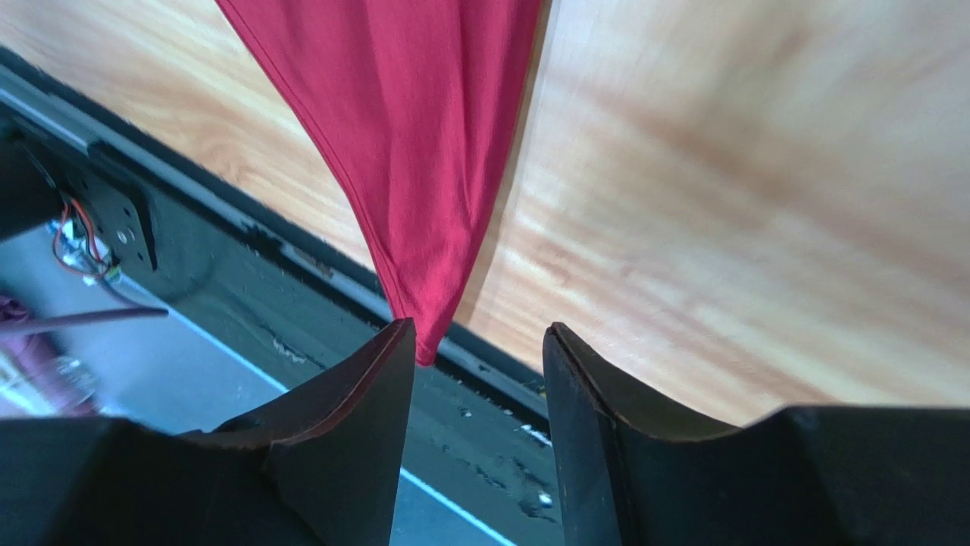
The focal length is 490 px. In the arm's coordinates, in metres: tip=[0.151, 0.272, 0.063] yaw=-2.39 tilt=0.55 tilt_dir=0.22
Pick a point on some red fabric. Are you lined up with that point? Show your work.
Red fabric: pixel (395, 74)
Spot straight below the gripper: (545, 242)
Gap right in the picture ≈ -0.060 m
Gap up in the picture ≈ 0.057 m
Picture right, in the arm's axes = (cos(yaw), sin(yaw)) = (cos(-2.39), sin(-2.39)) = (-0.731, -0.683)
Picture up, in the arm's axes = (-sin(yaw), cos(yaw)) = (0.683, -0.731)
Move = gap right × picture right + gap up × picture up = -0.060 × (-0.731, -0.683) + 0.057 × (0.683, -0.731) = (0.083, -0.001) m
Goal = tip + move = (0.151, 0.272) + (0.083, -0.001) = (0.234, 0.271) m
Distance to move = √(0.083² + (-0.001)²) = 0.083 m
Lined up (within 0.02 m)? 0.083 ≥ 0.02, so no
